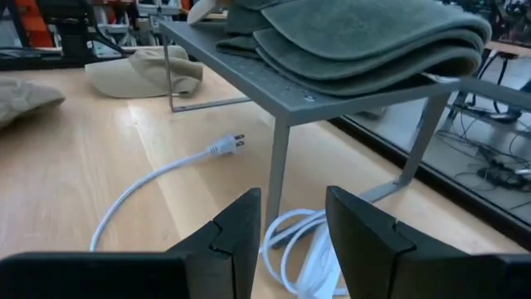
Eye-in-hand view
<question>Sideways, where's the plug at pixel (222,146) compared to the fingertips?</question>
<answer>6.9 cm to the left</answer>
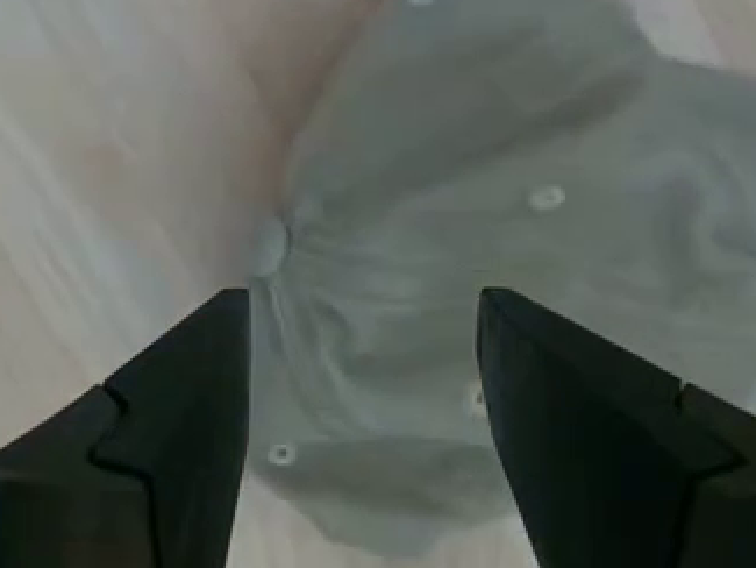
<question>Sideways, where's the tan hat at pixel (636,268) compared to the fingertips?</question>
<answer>8.1 cm to the right</answer>
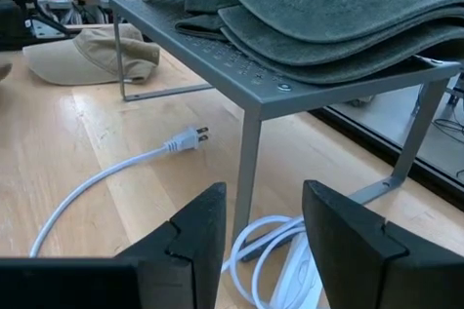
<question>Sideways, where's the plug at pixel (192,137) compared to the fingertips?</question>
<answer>5.7 cm to the left</answer>
